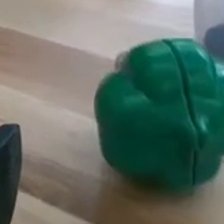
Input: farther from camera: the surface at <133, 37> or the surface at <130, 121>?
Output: The surface at <133, 37>.
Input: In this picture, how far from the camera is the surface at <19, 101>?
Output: 18.8 cm.
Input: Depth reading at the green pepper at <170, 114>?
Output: 12.5 cm.
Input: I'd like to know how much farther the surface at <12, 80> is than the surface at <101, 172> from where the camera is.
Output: 4.3 cm.
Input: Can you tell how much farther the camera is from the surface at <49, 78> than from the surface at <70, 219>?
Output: 6.0 cm.
